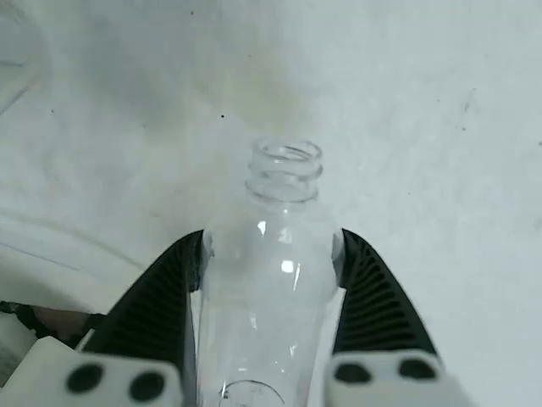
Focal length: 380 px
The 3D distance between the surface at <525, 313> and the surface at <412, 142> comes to 11.1 cm.
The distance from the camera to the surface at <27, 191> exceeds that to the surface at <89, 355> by 11.0 cm.
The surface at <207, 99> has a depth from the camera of 15.1 cm.
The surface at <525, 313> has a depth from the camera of 18.9 cm.
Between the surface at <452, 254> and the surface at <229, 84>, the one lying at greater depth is the surface at <452, 254>.
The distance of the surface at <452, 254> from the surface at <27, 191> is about 20.3 cm.
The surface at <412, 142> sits 15.0 cm from the camera.
